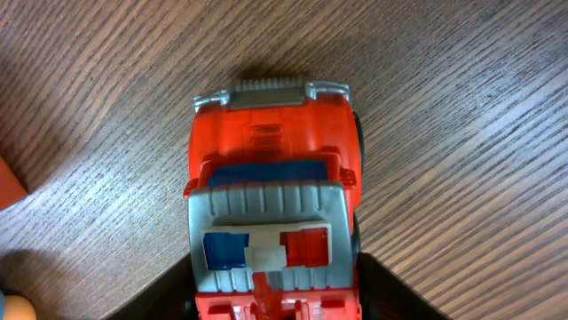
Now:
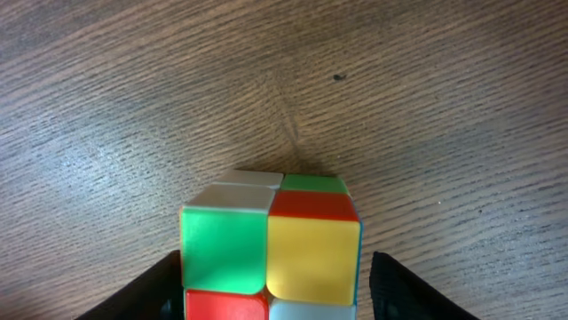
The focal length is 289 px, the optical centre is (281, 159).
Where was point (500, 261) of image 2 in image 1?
[142, 117]
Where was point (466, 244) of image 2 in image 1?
[104, 114]
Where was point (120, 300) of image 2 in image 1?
on the gripper
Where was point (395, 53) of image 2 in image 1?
out of view
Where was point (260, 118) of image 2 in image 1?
out of view
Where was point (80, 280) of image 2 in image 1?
out of view
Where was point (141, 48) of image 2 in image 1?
out of view
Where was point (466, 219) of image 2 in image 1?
[88, 92]
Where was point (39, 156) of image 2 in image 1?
out of view
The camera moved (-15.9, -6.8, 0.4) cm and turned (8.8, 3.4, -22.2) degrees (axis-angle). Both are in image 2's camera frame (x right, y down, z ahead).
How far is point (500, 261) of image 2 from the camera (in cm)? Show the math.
Match in image 1: (142, 117)
Lens distortion: small
Corrected for the turn = (142, 117) rotated by (-8.8, -3.4, 22.2) degrees = (143, 107)
Disparity in x = 143 - 500 = -357 px
Pixels from centre = 143 - 281 = -138 px
Depth = (focal length * move right - pixels from centre * move ahead) / disparity = (289 * (-15.9) - (-138) * 0.4) / (-357) = (-4595.1 - (-55.2)) / (-357) = -4539.9 / (-357) = 12.7 cm
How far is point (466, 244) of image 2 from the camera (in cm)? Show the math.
Match in image 1: (104, 114)
Lens distortion: small
Corrected for the turn = (104, 114) rotated by (-8.8, -3.4, 22.2) degrees = (108, 90)
Disparity in x = 108 - 466 = -358 px
Pixels from centre = 108 - 281 = -173 px
Depth = (focal length * move right - pixels from centre * move ahead) / disparity = (289 * (-15.9) - (-173) * 0.4) / (-358) = (-4595.1 - (-69.2)) / (-358) = -4525.9 / (-358) = 12.6 cm
